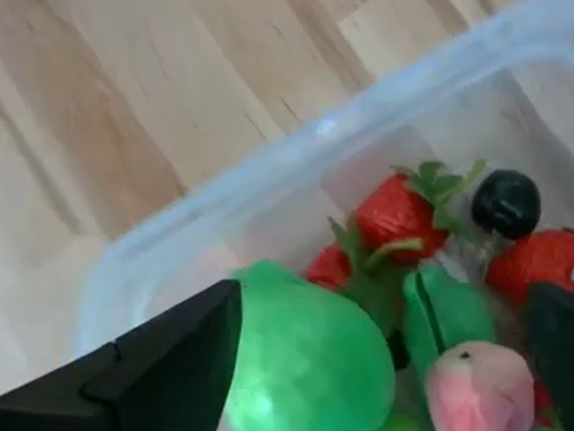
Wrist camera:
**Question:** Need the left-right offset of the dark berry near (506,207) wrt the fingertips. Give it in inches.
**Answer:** right by 1.7 in

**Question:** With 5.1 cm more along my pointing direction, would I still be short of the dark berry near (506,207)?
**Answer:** yes

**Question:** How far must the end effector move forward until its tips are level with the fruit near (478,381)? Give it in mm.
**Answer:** 18 mm

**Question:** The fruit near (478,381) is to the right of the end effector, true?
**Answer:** yes

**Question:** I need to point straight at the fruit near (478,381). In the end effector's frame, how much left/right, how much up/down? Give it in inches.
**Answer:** right by 1.0 in / down by 1.4 in

